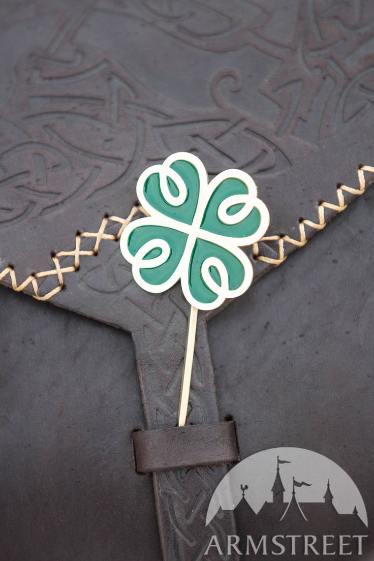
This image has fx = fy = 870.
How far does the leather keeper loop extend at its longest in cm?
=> about 2.9 cm
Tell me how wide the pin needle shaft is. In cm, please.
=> about 0.2 cm
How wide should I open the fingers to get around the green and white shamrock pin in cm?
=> about 3.9 cm
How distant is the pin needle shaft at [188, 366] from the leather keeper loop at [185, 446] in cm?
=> about 2.3 cm
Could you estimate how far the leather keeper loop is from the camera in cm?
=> about 24.4 cm
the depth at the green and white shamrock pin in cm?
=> about 24.9 cm
